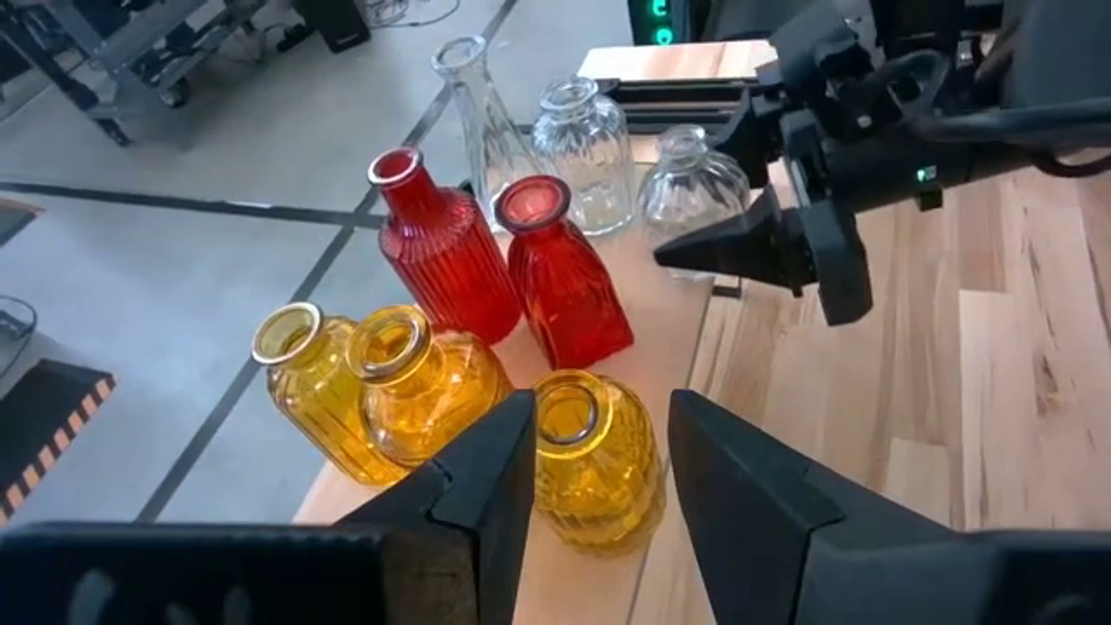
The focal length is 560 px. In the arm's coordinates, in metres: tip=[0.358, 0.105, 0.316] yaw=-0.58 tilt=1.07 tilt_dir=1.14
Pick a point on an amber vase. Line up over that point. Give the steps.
Amber vase: at (302, 337)
Going straight down, the gripper lands: below the image
Gap right in the image ≈ -0.149 m
Gap up in the image ≈ 0.102 m
Image right, in the arm's axes = (cos(yaw), sin(yaw)) = (cos(-0.58), sin(-0.58)) = (0.836, -0.548)
Image up, in the arm's axes = (-sin(yaw), cos(yaw)) = (0.548, 0.836)
Move = gap right · image right + gap up · image up = -0.149 · (0.836, -0.548) + 0.102 · (0.548, 0.836) = (-0.069, 0.167) m
Target = tip + move = (0.358, 0.105) + (-0.069, 0.167) = (0.289, 0.272) m
Length of the move = √((-0.069)² + 0.167²) = 0.181 m
Lined up to begin with (within 0.02 m)? 0.181 ≥ 0.02, so no
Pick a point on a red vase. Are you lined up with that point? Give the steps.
Red vase: at (558, 269)
Going straight down, the gripper lands: below the image
Gap right in the image ≈ -0.038 m
Gap up in the image ≈ 0.145 m
Image right, in the arm's axes = (cos(yaw), sin(yaw)) = (cos(-0.58), sin(-0.58)) = (0.836, -0.548)
Image up, in the arm's axes = (-sin(yaw), cos(yaw)) = (0.548, 0.836)
Move = gap right · image right + gap up · image up = -0.038 · (0.836, -0.548) + 0.145 · (0.548, 0.836) = (0.048, 0.142) m
Target = tip + move = (0.358, 0.105) + (0.048, 0.142) = (0.406, 0.247) m
Length of the move = √(0.048² + 0.142²) = 0.150 m
Lined up (within 0.02 m)? 0.150 ≥ 0.02, so no
